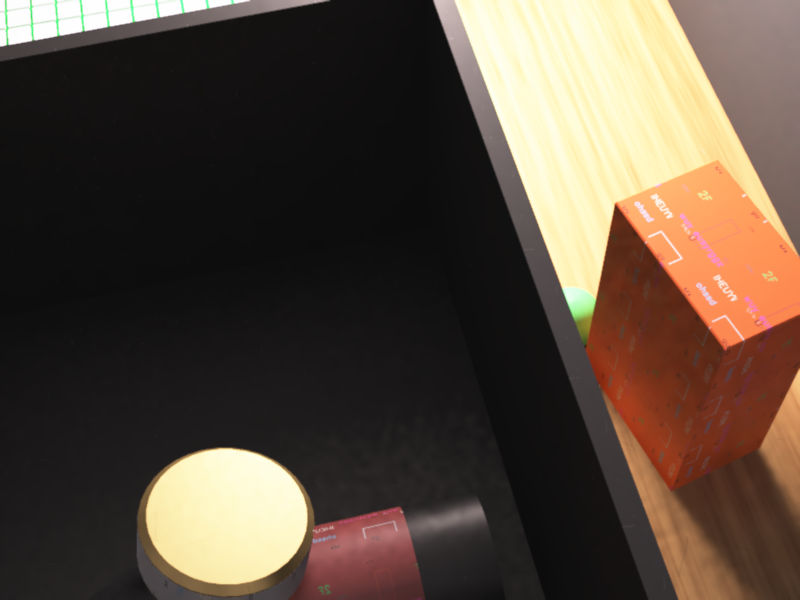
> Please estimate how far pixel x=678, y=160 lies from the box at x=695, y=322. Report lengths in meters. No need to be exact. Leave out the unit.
0.28
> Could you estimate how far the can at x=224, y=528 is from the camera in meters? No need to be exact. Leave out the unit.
0.57
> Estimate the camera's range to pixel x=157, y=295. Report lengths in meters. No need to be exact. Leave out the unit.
0.79
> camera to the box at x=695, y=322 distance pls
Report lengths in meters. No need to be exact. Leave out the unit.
0.59
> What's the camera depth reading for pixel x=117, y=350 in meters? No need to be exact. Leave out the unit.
0.77
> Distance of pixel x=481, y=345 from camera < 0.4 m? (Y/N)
N.
